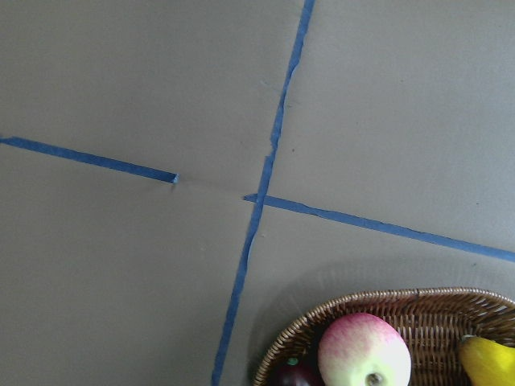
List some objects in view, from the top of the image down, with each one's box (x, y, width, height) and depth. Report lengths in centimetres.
blue tape strip: [212, 0, 103, 386], 38.7 cm
blue tape strip: [0, 137, 179, 46], 37.2 cm
wicker basket: [253, 287, 262, 99], 38.1 cm
pink apple: [318, 313, 93, 73], 32.4 cm
yellow banana: [459, 335, 56, 51], 34.5 cm

